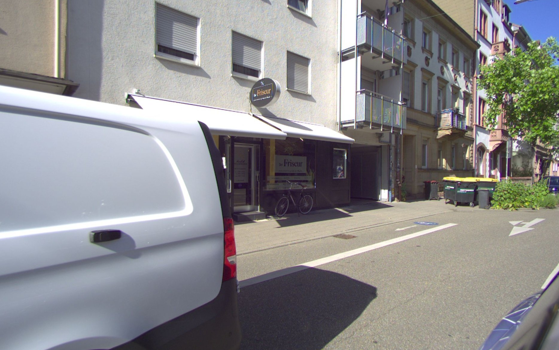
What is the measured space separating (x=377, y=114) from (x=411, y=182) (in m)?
7.01

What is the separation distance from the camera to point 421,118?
17.0m

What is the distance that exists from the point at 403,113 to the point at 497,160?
21.0m

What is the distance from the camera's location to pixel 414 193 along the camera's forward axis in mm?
16839

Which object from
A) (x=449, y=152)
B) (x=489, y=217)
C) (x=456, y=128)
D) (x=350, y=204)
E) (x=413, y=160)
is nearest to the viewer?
(x=489, y=217)

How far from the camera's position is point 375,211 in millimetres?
11554

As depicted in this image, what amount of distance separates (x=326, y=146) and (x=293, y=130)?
11.7 ft

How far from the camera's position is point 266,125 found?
7.94m

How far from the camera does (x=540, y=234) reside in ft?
24.9

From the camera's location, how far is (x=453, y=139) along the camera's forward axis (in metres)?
19.8

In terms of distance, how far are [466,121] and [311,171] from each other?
533 inches

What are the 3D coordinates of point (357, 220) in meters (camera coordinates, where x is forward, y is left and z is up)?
(9.61, -2.53, -1.39)

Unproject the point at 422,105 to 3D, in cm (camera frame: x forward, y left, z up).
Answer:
(1718, -827, 382)

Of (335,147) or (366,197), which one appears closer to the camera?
(335,147)

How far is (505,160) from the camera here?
31.5 m

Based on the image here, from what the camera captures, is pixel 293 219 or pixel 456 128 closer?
pixel 293 219

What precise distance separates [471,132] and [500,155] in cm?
797

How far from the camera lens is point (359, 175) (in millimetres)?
16150

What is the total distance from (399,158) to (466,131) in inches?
285

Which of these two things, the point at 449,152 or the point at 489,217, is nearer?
the point at 489,217

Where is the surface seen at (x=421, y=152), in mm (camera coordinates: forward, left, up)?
(17153, -8157, 1242)

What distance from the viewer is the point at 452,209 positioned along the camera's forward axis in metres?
12.8

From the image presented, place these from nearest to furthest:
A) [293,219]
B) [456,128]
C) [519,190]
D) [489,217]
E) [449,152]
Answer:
[293,219] → [489,217] → [519,190] → [456,128] → [449,152]
